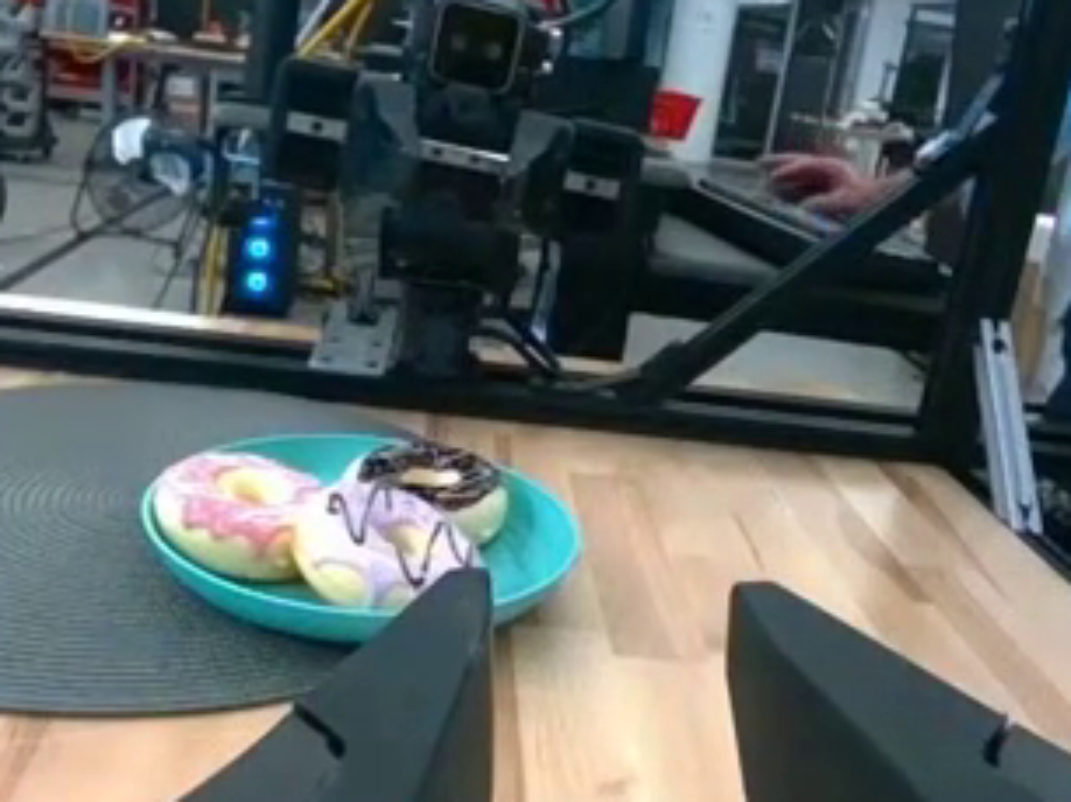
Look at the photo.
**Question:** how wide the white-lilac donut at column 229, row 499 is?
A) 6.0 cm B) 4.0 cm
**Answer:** A

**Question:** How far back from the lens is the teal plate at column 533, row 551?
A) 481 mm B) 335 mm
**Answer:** A

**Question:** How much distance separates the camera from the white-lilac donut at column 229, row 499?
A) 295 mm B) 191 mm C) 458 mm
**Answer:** C

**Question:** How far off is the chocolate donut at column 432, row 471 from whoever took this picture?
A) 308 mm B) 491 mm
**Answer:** B

